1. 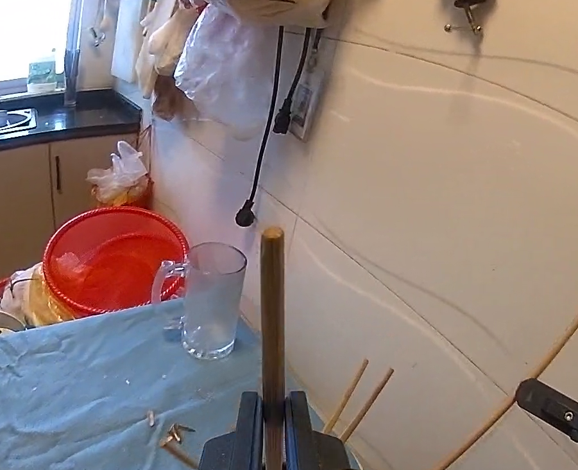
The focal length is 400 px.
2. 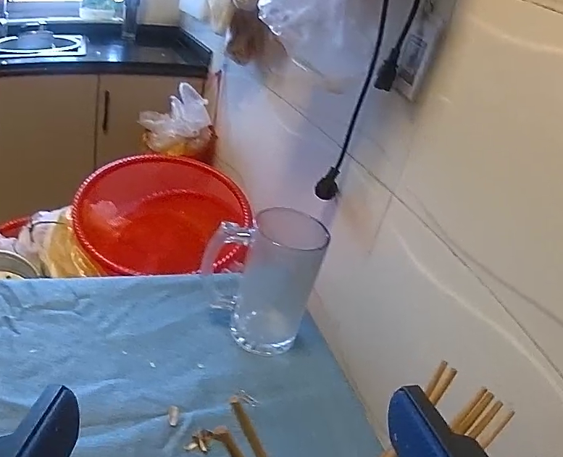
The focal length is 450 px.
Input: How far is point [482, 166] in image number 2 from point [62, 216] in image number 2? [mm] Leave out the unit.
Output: 715
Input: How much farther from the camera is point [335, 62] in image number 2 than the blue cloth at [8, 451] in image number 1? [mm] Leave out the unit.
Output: 283
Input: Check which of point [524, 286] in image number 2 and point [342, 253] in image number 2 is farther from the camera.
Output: point [342, 253] in image number 2
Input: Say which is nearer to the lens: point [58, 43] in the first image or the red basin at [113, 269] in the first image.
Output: red basin at [113, 269] in the first image
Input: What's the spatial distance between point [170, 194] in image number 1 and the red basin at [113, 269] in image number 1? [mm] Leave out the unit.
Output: 331
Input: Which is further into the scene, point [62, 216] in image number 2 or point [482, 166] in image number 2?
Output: point [62, 216] in image number 2
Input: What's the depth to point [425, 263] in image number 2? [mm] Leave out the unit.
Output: 538
